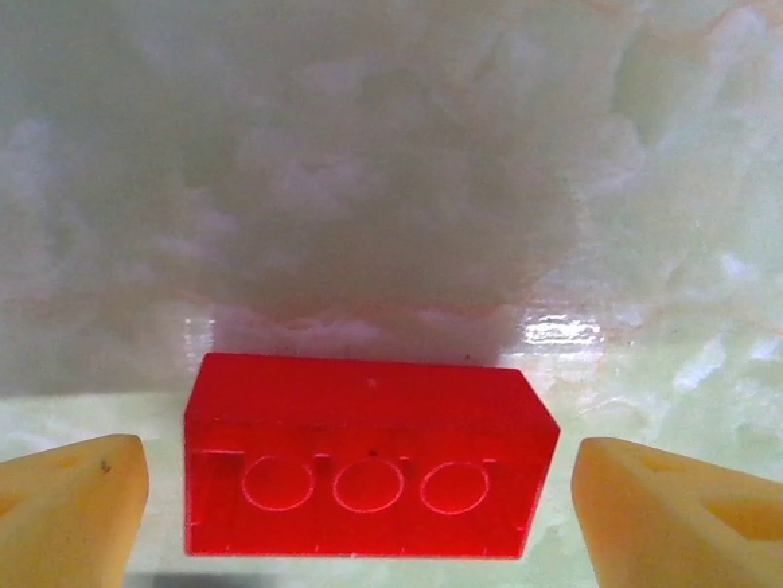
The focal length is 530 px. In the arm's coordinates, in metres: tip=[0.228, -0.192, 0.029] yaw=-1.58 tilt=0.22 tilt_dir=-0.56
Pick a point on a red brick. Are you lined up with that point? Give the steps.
Red brick: pixel (366, 413)
Spot straight below the gripper: (358, 429)
Gap right in the picture ≈ 0.001 m
Gap up in the picture ≈ 0.004 m
Picture right, in the arm's axes = (cos(yaw), sin(yaw)) = (cos(-1.58), sin(-1.58)) = (-0.009, -1.000)
Picture up, in the arm's axes = (-sin(yaw), cos(yaw)) = (1.000, -0.009)
Move = gap right × picture right + gap up × picture up = 0.001 × (-0.009, -1.000) + 0.004 × (1.000, -0.009) = (0.004, -0.001) m
Goal = tip + move = (0.228, -0.192) + (0.004, -0.001) = (0.232, -0.193) m
Distance to move = √(0.004² + (-0.001)²) = 0.004 m
Lined up (within 0.02 m)? 0.004 < 0.02, so yes
